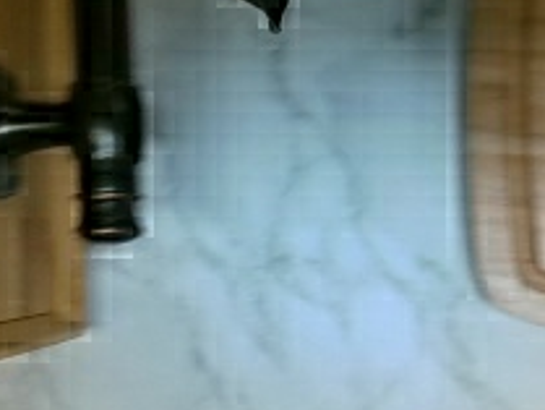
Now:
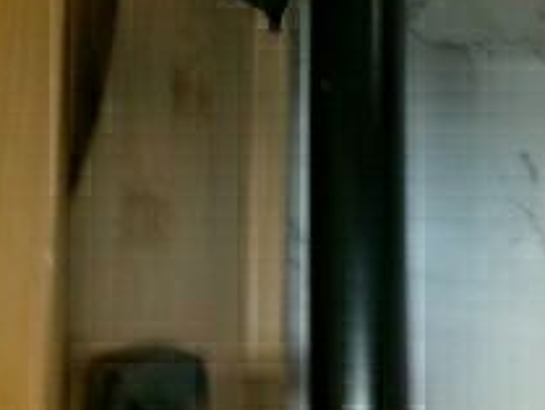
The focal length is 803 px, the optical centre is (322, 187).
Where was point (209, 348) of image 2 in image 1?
[17, 77]
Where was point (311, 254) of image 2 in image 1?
out of view
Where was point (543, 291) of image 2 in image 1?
[246, 54]
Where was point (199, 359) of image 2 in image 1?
[9, 78]
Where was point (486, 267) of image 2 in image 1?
[210, 40]
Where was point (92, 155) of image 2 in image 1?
out of view
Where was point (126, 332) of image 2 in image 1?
out of view
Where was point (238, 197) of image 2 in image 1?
out of view
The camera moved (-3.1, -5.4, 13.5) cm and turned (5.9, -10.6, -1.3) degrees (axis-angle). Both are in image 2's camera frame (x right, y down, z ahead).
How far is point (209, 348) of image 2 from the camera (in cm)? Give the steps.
Match in image 1: (17, 77)
Lens distortion: small
Corrected for the turn = (17, 77) rotated by (-5.9, 10.6, 1.3) degrees = (181, 159)
Parallax in y = 159 - 348 = -189 px
Pixels from centre = 159 - 187 = -28 px
Depth = (focal length × move down - pixels from centre × move ahead) / parallax = (803 × (-5.4) - (-28) × 13.5) / (-189) = (-4336.2 - (-378)) / (-189) = -3958.2 / (-189) = 20.9 cm
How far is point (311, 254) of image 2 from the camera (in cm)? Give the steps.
Match in image 1: out of view, so can't triangulate
Depth by eye ≈ 16.8 cm
